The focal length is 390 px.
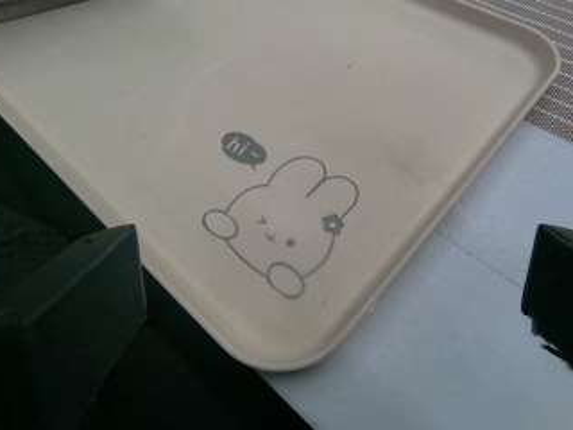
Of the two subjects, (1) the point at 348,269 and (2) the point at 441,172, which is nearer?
(1) the point at 348,269

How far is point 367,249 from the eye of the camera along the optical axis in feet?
0.63

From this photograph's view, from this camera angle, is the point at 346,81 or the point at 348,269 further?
the point at 346,81

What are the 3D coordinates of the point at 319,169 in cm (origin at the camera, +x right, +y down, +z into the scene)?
(1.9, -2.6, 21.9)

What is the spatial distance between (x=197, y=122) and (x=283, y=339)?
0.14m

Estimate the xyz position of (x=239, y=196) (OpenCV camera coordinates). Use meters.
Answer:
(-0.026, -0.010, 0.215)

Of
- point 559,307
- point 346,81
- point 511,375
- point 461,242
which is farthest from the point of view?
point 346,81

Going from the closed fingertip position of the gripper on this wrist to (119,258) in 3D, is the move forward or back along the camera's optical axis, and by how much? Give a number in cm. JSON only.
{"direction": "back", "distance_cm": 3.2}

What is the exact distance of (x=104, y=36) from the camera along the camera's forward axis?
0.30 m

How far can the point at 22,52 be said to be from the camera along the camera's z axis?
29.6cm

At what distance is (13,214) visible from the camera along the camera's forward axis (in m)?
0.24

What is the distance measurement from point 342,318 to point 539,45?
8.40 inches

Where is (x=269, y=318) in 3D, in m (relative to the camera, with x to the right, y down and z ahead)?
(-0.008, 0.048, 0.180)

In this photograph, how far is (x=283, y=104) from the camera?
0.25 meters

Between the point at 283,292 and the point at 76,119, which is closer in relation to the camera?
the point at 283,292

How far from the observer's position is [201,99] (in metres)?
0.26

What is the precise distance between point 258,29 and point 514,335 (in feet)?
0.83

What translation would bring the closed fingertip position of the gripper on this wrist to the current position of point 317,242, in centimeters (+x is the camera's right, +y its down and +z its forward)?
(0.4, 0.8, 8.5)

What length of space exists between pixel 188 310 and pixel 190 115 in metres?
0.13

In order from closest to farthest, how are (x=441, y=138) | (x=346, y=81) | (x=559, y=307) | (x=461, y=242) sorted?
(x=559, y=307)
(x=461, y=242)
(x=441, y=138)
(x=346, y=81)

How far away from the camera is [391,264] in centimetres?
18.5

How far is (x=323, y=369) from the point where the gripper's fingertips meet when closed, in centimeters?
8.2

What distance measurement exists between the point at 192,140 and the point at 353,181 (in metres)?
0.10

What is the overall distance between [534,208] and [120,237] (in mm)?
199

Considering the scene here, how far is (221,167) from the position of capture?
226mm

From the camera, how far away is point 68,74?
280 mm

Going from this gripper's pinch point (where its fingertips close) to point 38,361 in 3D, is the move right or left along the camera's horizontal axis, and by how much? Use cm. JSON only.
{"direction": "left", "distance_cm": 4.8}
